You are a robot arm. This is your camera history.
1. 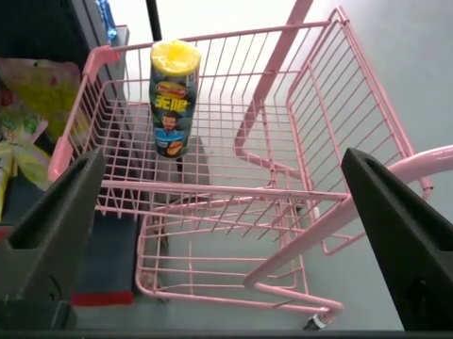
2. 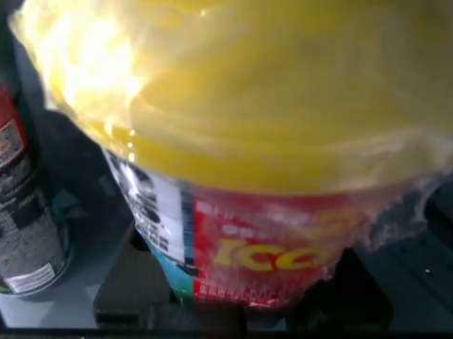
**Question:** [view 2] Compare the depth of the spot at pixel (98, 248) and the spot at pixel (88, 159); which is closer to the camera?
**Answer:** The spot at pixel (98, 248)

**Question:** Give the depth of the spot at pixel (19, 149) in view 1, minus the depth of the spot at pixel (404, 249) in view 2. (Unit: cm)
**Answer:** 24.2 centimetres

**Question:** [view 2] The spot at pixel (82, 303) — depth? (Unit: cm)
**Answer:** About 21.6 centimetres

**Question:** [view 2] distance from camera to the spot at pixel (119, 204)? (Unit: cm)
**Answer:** About 26.2 centimetres

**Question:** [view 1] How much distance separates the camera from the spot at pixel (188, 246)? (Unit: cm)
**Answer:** About 108.9 centimetres

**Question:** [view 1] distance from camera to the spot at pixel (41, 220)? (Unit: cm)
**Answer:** About 8.1 centimetres

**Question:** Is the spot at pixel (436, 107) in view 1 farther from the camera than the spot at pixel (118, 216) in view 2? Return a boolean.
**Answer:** True

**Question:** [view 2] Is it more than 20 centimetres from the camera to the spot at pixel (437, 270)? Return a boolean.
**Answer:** True

